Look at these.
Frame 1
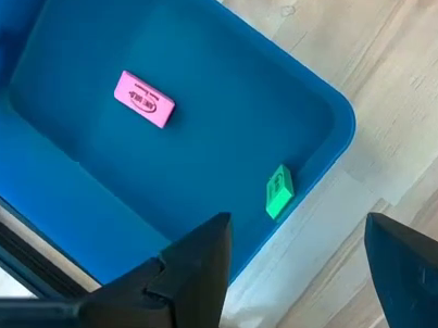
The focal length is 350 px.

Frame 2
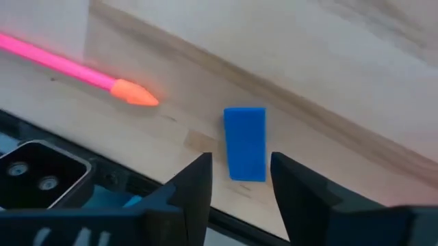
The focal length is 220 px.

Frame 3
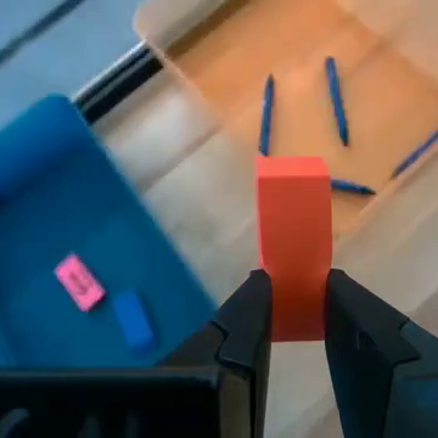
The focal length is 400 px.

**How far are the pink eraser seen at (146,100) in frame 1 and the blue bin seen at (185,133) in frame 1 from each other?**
approx. 3.7 centimeters

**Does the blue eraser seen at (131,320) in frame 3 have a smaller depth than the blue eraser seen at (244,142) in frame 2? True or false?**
false

